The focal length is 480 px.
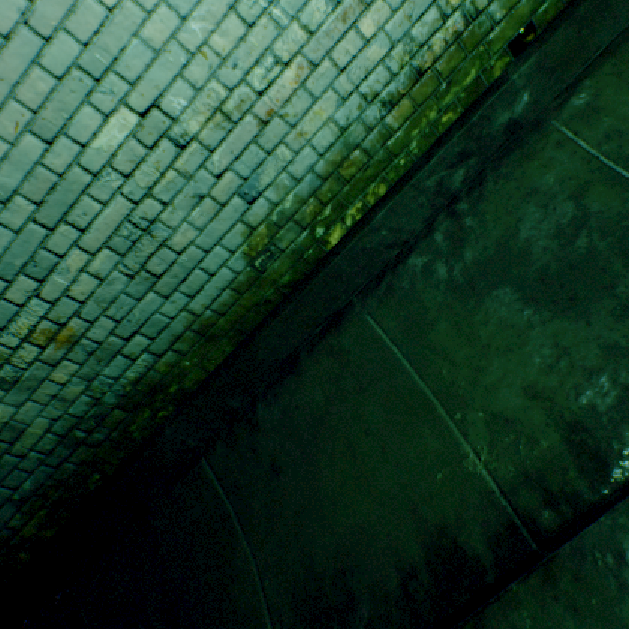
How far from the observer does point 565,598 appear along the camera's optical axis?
1.57 metres

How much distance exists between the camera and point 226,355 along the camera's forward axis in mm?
2690

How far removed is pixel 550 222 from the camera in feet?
6.71

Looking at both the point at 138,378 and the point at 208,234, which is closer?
the point at 208,234

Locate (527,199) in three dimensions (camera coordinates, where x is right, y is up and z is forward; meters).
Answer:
(0.98, 0.52, 2.12)

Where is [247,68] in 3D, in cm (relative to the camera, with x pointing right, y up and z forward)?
(-26, 99, 195)

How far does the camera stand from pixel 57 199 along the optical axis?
2.07 meters

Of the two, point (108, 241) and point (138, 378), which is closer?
point (108, 241)

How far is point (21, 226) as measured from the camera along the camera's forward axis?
2096 mm

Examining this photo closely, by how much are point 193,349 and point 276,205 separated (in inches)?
35.5

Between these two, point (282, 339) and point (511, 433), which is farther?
point (282, 339)

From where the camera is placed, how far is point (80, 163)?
2.01m

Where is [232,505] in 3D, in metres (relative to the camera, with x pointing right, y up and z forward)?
(-0.43, -1.03, 2.63)

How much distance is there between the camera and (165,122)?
1994mm

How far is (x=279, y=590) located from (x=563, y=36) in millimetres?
2849

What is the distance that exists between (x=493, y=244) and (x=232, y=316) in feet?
4.46

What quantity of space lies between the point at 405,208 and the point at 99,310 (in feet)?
5.07

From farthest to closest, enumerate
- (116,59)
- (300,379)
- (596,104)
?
(300,379) → (596,104) → (116,59)

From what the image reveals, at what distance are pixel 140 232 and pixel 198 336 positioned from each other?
24.6 inches

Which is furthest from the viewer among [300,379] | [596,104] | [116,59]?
[300,379]

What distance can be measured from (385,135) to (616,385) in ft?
4.75

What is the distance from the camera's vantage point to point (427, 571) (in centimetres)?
183

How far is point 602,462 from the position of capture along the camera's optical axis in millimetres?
1570
